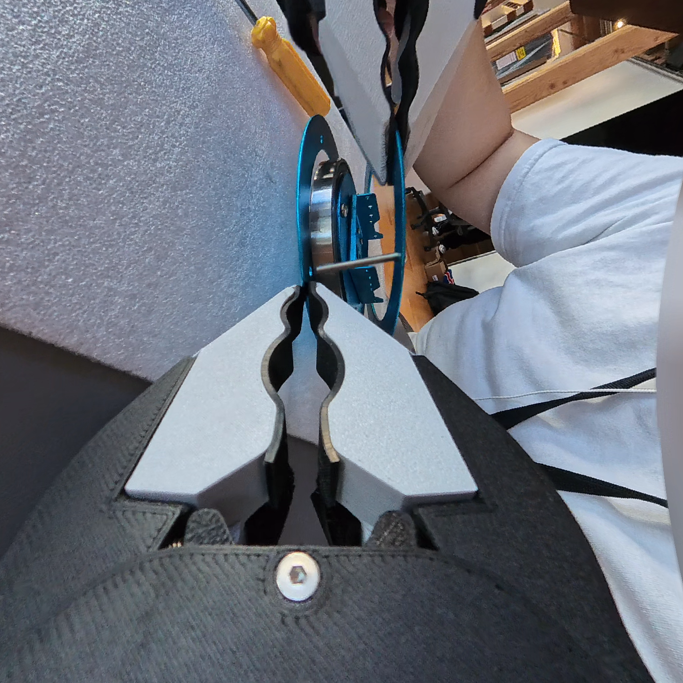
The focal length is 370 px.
### Which is closer to where the photo was taken from, pixel (248, 70) or pixel (552, 415)?
pixel (248, 70)

### How far does the camera sit from pixel (449, 353) (inches)? Digits only.
13.8

### What is the true 3D distance from pixel (275, 56) to pixel (552, 415) (inches)? Digits only.
11.7

### What's farther from the viewpoint: pixel (275, 56) or pixel (561, 331)?
pixel (561, 331)

### In terms of depth, which comes first from the camera: pixel (132, 587) or pixel (8, 1)?
pixel (132, 587)

